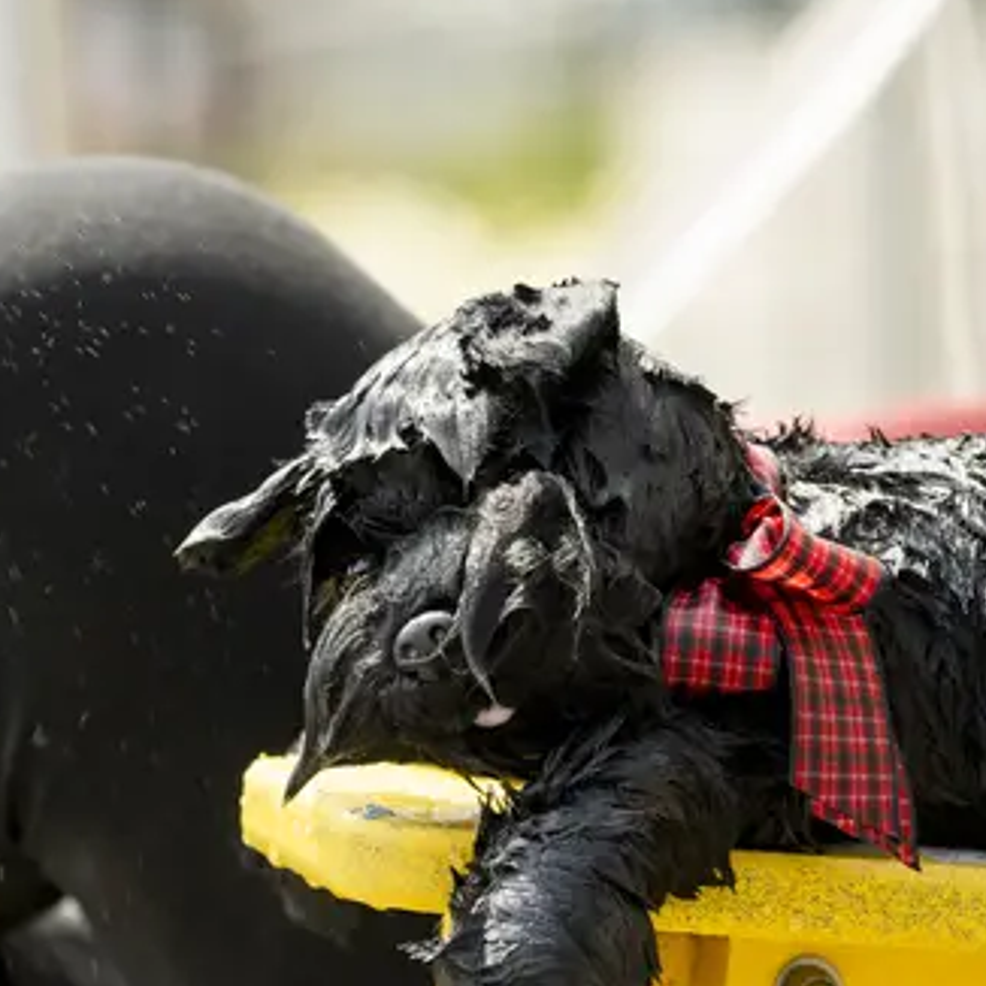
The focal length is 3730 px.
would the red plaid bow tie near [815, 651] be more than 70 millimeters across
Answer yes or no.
no
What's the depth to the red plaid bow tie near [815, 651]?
28.3 inches
